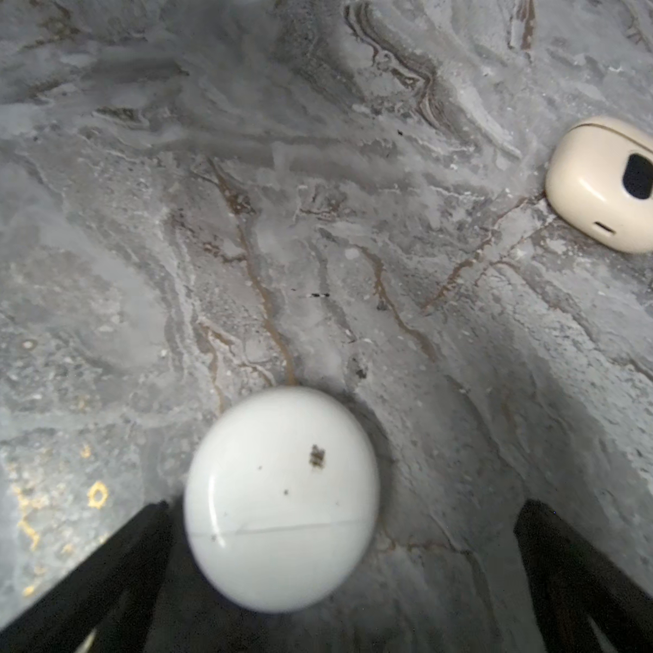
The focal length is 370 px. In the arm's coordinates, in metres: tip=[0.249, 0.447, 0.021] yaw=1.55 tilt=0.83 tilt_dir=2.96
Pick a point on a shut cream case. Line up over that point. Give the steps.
Shut cream case: at (616, 183)
Spot straight below the gripper: (342, 525)
Gap right in the image ≈ 0.101 m
Gap up in the image ≈ 0.103 m
Image right, in the arm's axes = (cos(yaw), sin(yaw)) = (cos(1.55), sin(1.55)) = (0.021, 1.000)
Image up, in the arm's axes = (-sin(yaw), cos(yaw)) = (-1.000, 0.021)
Move = gap right × image right + gap up × image up = 0.101 × (0.021, 1.000) + 0.103 × (-1.000, 0.021) = (-0.101, 0.103) m
New position = tip + move = (0.249, 0.447) + (-0.101, 0.103) = (0.148, 0.550) m
Distance to move = √((-0.101)² + 0.103²) = 0.144 m
Already lined up (within 0.02 m)? 0.144 ≥ 0.02, so no
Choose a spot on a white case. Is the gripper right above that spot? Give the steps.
White case: at (282, 496)
Spot straight below the gripper: (342, 525)
Gap right in the image ≈ -0.016 m
Gap up in the image ≈ 0.008 m
Image right, in the arm's axes = (cos(yaw), sin(yaw)) = (cos(1.55), sin(1.55)) = (0.021, 1.000)
Image up, in the arm's axes = (-sin(yaw), cos(yaw)) = (-1.000, 0.021)
Move = gap right × image right + gap up × image up = -0.016 × (0.021, 1.000) + 0.008 × (-1.000, 0.021) = (-0.008, -0.016) m
New position = tip + move = (0.249, 0.447) + (-0.008, -0.016) = (0.241, 0.431) m
Distance to move = √((-0.008)² + (-0.016)²) = 0.018 m
Lined up (within 0.02 m)? 0.018 < 0.02, so yes
